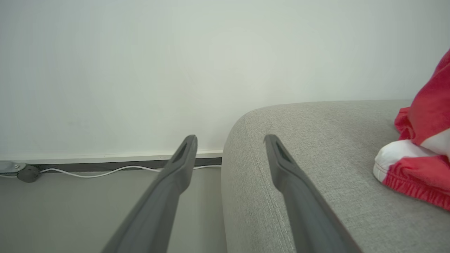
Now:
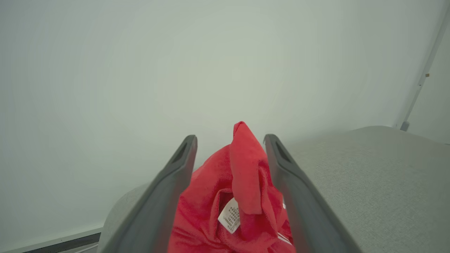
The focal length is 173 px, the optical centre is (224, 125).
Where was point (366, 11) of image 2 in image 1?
out of view
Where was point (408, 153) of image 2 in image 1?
out of view
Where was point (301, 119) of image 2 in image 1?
out of view
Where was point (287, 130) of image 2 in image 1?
out of view
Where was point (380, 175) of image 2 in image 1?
out of view
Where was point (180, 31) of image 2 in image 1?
out of view
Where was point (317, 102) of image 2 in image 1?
out of view
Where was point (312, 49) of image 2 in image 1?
out of view
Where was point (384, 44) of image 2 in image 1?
out of view
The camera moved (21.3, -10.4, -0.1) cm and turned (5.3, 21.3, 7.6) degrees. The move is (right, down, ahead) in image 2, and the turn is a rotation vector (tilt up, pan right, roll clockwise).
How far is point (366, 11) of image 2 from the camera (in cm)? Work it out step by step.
Same point in image 1: out of view, so can't triangulate
Depth ~ 47.6 cm
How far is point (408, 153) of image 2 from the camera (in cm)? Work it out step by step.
Same point in image 1: out of view, so can't triangulate
Depth ~ 45.8 cm
